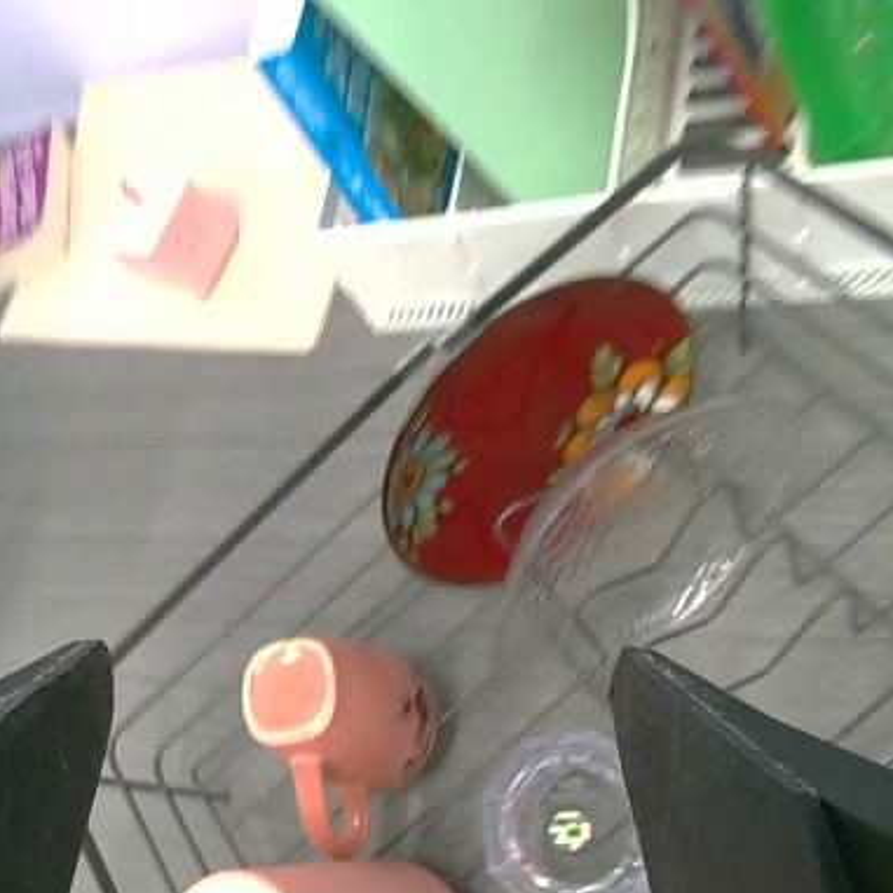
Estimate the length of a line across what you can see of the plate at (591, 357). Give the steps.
Physical size ≈ 15.0 cm
Opposite edges: (395, 548), (661, 291)
Size in the image = √((661 - 395)² + (548 - 291)²) = 370 px
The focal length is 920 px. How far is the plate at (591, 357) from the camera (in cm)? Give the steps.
Distance = focal length · physical size / size in the image = 920 · 15.0 / 370 = 37.3 cm
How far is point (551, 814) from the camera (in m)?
0.32
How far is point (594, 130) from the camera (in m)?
0.47
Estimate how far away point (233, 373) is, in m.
0.60
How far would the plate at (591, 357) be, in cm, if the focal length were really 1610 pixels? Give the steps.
Distance = focal length · physical size / size in the image = 1610 · 15.0 / 370 = 65.3 cm
